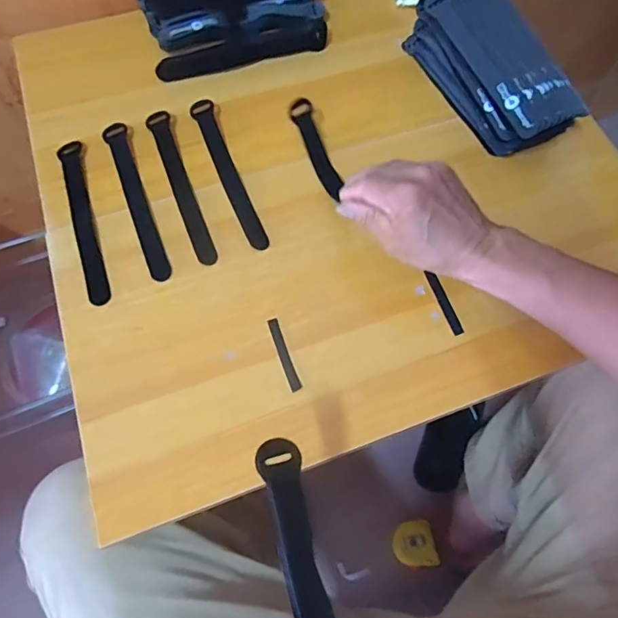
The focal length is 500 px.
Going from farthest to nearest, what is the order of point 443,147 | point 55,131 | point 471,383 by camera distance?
point 443,147 > point 55,131 > point 471,383

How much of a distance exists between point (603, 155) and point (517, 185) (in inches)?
3.97

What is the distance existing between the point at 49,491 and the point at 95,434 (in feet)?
0.245

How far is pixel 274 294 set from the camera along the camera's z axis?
1.538ft

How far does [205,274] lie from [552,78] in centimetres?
39.6

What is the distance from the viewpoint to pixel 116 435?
0.412 metres

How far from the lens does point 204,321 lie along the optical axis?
455mm

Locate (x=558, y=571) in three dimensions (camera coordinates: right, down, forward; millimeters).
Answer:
(228, 239, 440)

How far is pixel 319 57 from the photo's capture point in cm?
59.8

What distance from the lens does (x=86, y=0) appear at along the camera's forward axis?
2.055ft

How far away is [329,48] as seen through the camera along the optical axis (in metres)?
0.605

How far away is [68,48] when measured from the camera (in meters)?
0.600

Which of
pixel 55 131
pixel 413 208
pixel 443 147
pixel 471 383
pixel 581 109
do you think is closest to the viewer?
pixel 413 208

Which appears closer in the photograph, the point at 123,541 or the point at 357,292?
the point at 123,541

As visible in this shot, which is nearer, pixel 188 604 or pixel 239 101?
pixel 188 604

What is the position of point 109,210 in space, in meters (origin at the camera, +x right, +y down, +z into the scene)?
(-0.198, -0.098, 0.514)

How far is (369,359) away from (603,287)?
192mm

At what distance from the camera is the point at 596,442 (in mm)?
473

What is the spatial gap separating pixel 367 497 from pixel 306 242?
1.720ft

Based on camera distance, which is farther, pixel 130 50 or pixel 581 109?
pixel 130 50

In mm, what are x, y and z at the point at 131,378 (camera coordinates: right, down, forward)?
(-148, 59, 430)

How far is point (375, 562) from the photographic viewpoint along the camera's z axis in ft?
2.631

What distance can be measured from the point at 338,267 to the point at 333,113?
198 millimetres
